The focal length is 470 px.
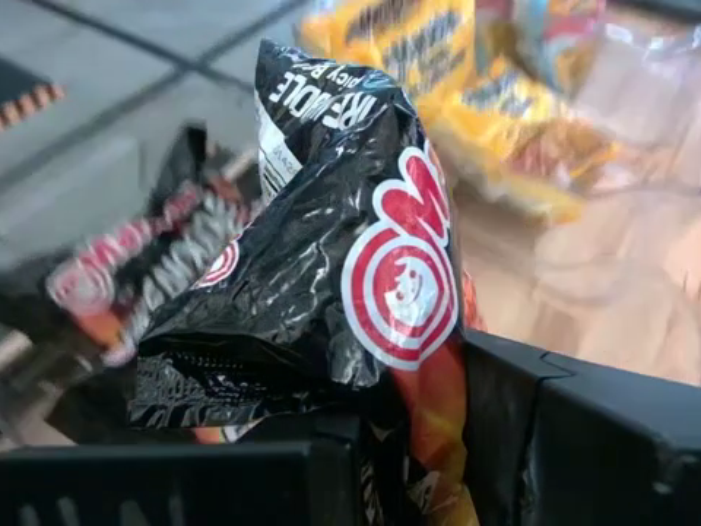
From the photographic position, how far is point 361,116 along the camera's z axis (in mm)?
97

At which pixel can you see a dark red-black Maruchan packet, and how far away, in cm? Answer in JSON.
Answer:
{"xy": [329, 263], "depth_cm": 7.9}

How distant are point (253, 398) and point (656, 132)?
46.9cm

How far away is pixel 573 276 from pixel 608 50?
0.345m

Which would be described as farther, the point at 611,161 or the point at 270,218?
the point at 611,161

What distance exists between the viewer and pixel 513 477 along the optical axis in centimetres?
6.2

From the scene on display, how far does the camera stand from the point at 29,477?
0.117ft

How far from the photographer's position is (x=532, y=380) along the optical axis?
0.201ft

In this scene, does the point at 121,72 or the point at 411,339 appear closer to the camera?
the point at 411,339

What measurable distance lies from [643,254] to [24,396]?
387mm

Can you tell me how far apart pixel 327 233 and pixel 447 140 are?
0.239 m

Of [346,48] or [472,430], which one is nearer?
[472,430]

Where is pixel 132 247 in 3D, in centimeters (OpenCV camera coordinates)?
(-9.7, -0.7, 21.3)

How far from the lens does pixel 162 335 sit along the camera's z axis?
0.081 meters

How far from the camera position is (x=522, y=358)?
0.230 ft

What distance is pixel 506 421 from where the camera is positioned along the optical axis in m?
0.064

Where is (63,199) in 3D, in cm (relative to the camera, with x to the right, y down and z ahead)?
(-13.0, -2.9, 21.6)

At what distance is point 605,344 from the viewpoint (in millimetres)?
279
